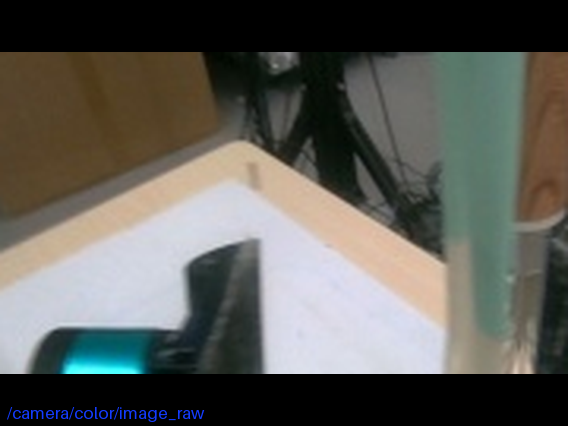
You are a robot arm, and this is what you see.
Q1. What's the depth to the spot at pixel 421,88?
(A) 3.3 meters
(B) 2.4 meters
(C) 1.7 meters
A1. (B) 2.4 meters

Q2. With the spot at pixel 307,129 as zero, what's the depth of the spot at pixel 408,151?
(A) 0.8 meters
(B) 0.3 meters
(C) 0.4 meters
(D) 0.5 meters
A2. (C) 0.4 meters

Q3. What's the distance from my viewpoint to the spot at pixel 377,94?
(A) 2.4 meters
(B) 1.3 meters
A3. (A) 2.4 meters

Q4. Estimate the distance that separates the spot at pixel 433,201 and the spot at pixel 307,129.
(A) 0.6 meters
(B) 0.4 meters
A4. (B) 0.4 meters

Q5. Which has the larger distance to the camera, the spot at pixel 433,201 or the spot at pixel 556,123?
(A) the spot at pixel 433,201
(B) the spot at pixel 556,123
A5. (A) the spot at pixel 433,201

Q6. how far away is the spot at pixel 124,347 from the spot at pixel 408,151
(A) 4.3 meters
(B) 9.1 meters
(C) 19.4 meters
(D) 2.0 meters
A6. (D) 2.0 meters

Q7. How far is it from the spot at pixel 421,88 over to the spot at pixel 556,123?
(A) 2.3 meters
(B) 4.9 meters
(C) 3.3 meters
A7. (A) 2.3 meters

